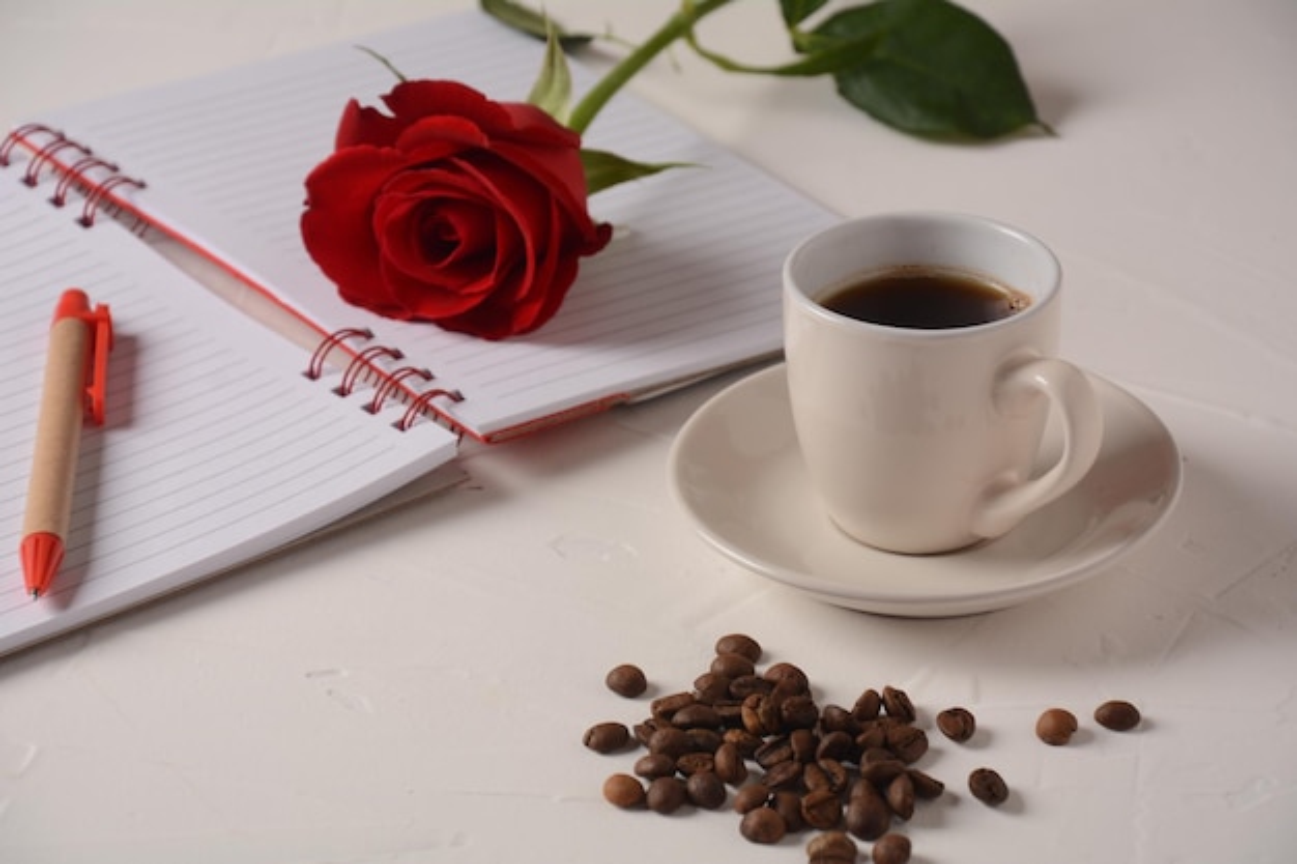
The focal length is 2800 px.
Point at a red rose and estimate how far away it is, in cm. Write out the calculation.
Location: (450, 210)
Opposite edges: (309, 185), (608, 239)
Size in the image = sqrt((608 - 309)^2 + (239 - 185)^2) = 304 px
Real size: about 7.8 cm
Distance = focal length * real size / size in the image = 2800 * 7.8 / 304 = 71.8 cm
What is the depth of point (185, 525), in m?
0.669
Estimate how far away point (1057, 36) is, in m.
0.900
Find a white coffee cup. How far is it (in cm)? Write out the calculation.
Location: (933, 388)
Opposite edges: (867, 218), (987, 537)
Size in the image = sqrt((987 - 867)^2 + (537 - 218)^2) = 341 px
Real size: about 7.7 cm
Distance = focal length * real size / size in the image = 2800 * 7.7 / 341 = 63.2 cm
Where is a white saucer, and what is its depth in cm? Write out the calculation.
Location: (848, 572)
Opposite edges: (674, 494), (1159, 523)
Size in the image = sqrt((1159 - 674)^2 + (523 - 494)^2) = 486 px
Real size: about 11.3 cm
Distance = focal length * real size / size in the image = 2800 * 11.3 / 486 = 65.1 cm
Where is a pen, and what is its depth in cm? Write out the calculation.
Location: (63, 429)
Opposite edges: (32, 595), (83, 293)
Size in the image = sqrt((83 - 32)^2 + (595 - 293)^2) = 306 px
Real size: about 7.6 cm
Distance = focal length * real size / size in the image = 2800 * 7.6 / 306 = 69.5 cm
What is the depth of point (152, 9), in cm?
96.2
